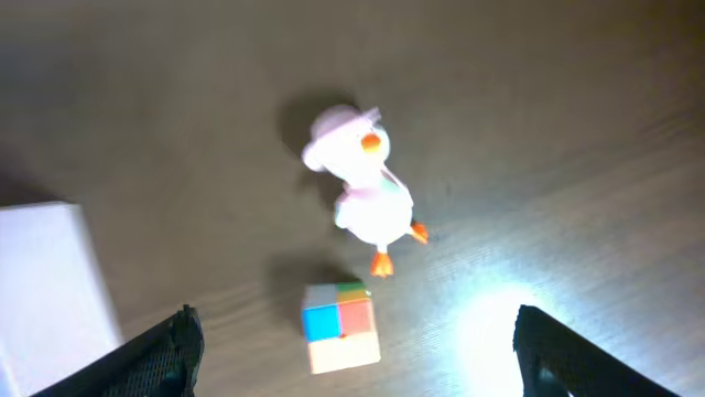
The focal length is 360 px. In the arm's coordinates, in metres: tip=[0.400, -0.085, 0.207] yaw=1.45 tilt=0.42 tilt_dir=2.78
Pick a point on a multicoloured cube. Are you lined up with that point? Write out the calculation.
Multicoloured cube: pixel (338, 314)
Spot straight below the gripper: (323, 231)
Error right in the image ≈ 0.010 m
Error up in the image ≈ -0.055 m
Image right, in the arm's axes = (cos(yaw), sin(yaw)) = (cos(1.45), sin(1.45)) = (0.121, 0.993)
Image up, in the arm's axes = (-sin(yaw), cos(yaw)) = (-0.993, 0.121)
Move = error right * image right + error up * image up = 0.010 * (0.121, 0.993) + (-0.055) * (-0.993, 0.121) = (0.056, 0.003) m
Goal = tip + move = (0.400, -0.085) + (0.056, 0.003) = (0.456, -0.082) m
Distance to move = sqrt(0.056^2 + 0.003^2) = 0.056 m
Lined up (within 0.02 m)? 0.056 >= 0.02, so no
